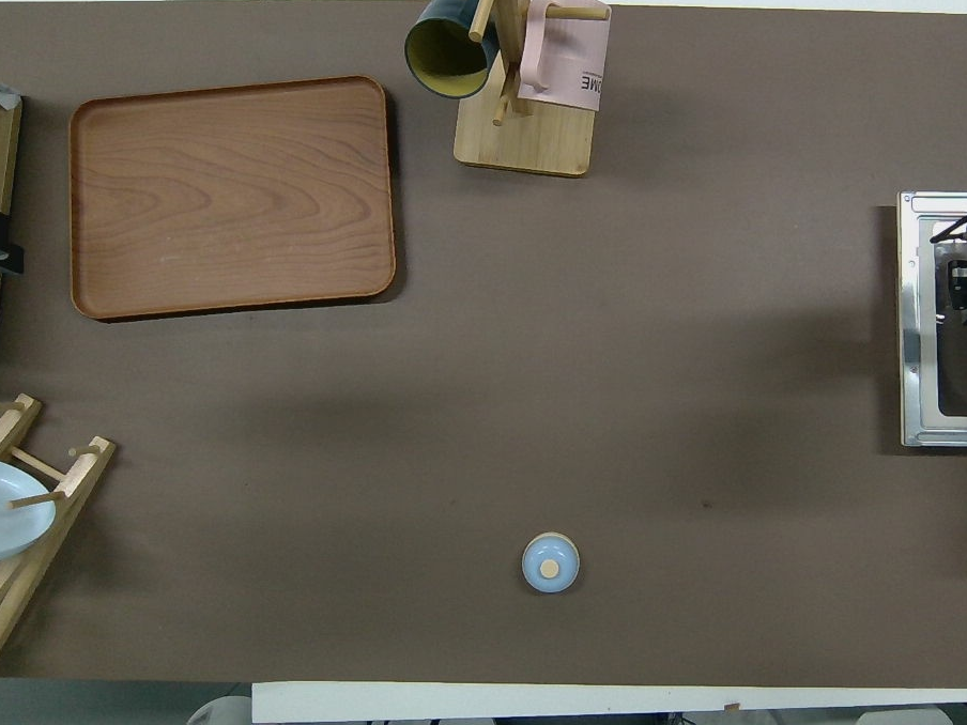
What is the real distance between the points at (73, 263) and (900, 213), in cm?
95.5
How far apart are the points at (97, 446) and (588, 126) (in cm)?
66.6
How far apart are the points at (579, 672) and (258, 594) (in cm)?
36.8
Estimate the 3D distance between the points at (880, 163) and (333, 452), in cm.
72.9
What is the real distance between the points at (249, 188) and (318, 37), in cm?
20.1
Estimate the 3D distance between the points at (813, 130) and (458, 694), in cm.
77.2
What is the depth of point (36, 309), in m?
0.85
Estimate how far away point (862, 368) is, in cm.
85.1
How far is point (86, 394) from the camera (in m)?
0.84
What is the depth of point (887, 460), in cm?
84.2
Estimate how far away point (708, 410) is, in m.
0.85
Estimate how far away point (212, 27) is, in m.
0.88
